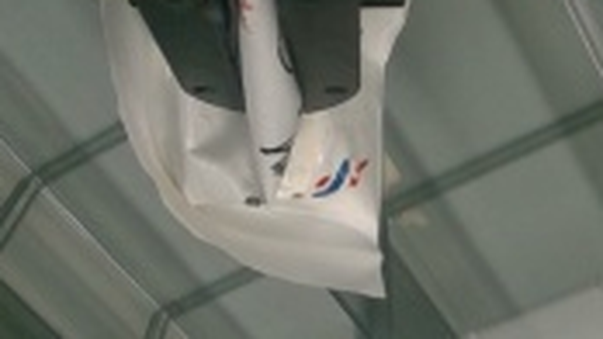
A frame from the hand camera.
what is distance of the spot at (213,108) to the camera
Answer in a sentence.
Relative to the camera, the spot at (213,108) sits at a depth of 11.4 cm.
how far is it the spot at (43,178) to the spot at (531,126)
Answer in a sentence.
The distance from the spot at (43,178) to the spot at (531,126) is 11.1 cm.
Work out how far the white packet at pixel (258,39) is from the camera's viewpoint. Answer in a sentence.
The distance between the lens and the white packet at pixel (258,39) is 8.9 cm.
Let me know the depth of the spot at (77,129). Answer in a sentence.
The picture puts the spot at (77,129) at a depth of 17.1 cm.
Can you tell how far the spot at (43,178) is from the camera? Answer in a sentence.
From the viewpoint of this photo, the spot at (43,178) is 17.8 cm away.
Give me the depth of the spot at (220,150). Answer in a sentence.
The estimated depth of the spot at (220,150) from the camera is 11.5 cm.
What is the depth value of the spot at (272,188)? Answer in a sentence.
The spot at (272,188) lies at roughly 10.8 cm from the camera.
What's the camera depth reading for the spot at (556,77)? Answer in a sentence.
The camera sees the spot at (556,77) at a depth of 15.6 cm.
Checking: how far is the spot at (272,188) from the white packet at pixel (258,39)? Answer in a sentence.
The distance of the spot at (272,188) from the white packet at pixel (258,39) is about 2.6 cm.
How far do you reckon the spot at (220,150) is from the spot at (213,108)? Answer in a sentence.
From the spot at (220,150) to the spot at (213,108) it is 0.6 cm.
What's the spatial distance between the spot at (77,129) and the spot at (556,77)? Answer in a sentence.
The spot at (77,129) and the spot at (556,77) are 10.5 cm apart.
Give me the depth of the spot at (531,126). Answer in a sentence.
From the lens, the spot at (531,126) is about 16.3 cm away.
